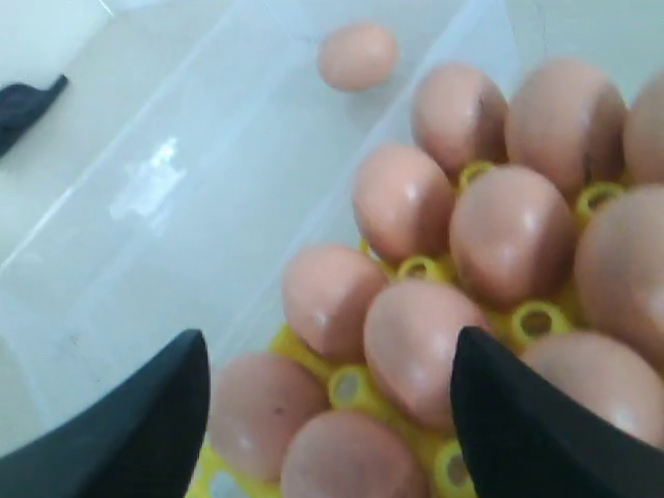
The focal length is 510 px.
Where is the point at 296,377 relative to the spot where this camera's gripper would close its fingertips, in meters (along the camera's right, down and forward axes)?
(-0.012, 0.017, 0.069)

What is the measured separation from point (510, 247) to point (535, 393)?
84 millimetres

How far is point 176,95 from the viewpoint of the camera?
424mm

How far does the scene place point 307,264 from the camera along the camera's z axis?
0.196 meters

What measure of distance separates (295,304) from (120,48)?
2.578ft

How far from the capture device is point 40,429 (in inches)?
13.49

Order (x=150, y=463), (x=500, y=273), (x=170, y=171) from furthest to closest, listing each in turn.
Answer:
(x=170, y=171) > (x=500, y=273) > (x=150, y=463)

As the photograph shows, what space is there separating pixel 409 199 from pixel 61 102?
82.3 cm

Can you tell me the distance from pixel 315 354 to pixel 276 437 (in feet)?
0.110

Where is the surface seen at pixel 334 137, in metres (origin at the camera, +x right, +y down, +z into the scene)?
(0.002, -0.073, 0.351)

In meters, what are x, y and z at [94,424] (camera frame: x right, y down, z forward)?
(-0.036, 0.027, 0.079)

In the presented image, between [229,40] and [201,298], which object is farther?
[229,40]

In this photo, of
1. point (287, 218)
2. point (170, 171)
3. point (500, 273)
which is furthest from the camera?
point (170, 171)

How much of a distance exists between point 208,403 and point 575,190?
0.136 meters

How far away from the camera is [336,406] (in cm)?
17.2

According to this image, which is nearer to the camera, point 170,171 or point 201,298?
point 201,298

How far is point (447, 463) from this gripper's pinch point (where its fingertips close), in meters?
0.053

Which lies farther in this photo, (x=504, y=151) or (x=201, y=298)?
(x=201, y=298)

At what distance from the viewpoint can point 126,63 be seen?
75.9cm

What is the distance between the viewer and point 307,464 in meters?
0.155

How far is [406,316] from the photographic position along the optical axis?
0.531 ft

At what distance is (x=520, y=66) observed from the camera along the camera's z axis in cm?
30.0

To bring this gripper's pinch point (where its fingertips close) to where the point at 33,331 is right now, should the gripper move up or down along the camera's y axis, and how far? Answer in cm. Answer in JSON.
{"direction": "down", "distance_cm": 3.7}

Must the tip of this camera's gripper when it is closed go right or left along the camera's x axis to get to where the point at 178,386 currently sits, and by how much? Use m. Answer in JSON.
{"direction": "left", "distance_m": 0.028}

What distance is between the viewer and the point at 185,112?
43.3cm

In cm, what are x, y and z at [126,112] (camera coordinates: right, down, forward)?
(-25.4, -16.2, 63.3)

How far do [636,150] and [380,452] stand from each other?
122 mm
